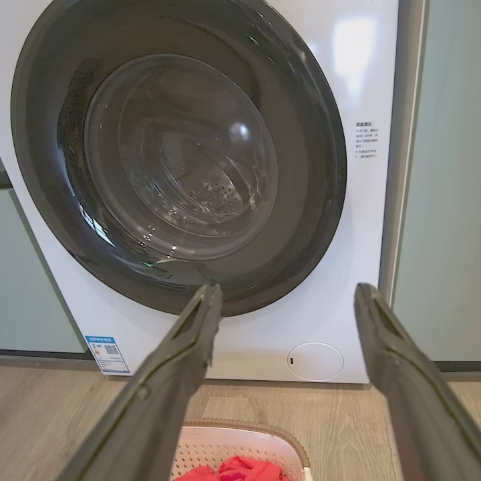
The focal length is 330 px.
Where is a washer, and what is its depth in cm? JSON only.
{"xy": [188, 114], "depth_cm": 47.0}
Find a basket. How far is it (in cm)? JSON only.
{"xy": [215, 439], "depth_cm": 50.0}
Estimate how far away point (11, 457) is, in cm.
61.1
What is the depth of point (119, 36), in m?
0.40
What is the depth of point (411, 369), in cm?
7.7
